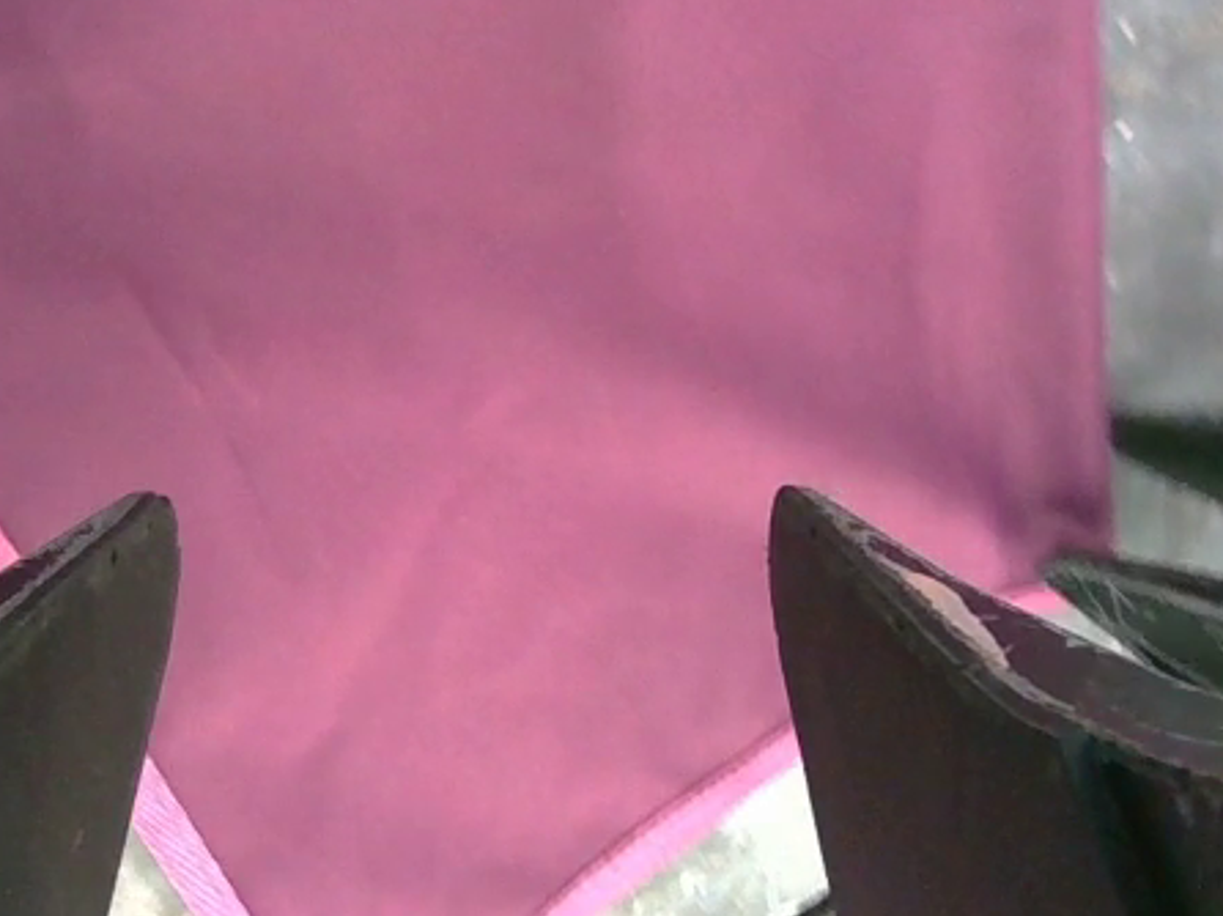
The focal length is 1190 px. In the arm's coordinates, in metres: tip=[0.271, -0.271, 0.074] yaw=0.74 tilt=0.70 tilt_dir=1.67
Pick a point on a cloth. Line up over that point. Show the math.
Cloth: at (459, 196)
Where the gripper would land: (298, 365)
Offset right in the image ≈ 0.031 m
Offset up in the image ≈ 0.027 m
Image right, in the arm's axes = (cos(yaw), sin(yaw)) = (cos(0.74), sin(0.74)) = (0.738, 0.674)
Image up, in the arm's axes = (-sin(yaw), cos(yaw)) = (-0.674, 0.738)
Move = offset right × image right + offset up × image up = 0.031 × (0.738, 0.674) + 0.027 × (-0.674, 0.738) = (0.005, 0.041) m
Target = tip + move = (0.271, -0.271) + (0.005, 0.041) = (0.276, -0.230) m
Distance to move = √(0.005² + 0.041²) = 0.041 m
Lined up before moving (within 0.02 m)? 0.041 ≥ 0.02, so no
